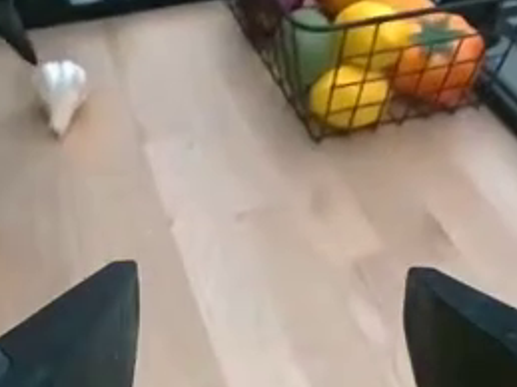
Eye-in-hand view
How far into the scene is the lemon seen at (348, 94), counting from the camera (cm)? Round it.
52 cm or so.
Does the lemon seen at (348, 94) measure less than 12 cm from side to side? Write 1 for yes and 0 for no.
1
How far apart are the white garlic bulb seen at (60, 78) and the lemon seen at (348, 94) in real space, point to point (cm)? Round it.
I'd say 24 cm.
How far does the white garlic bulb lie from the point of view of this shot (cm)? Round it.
That's 54 cm.
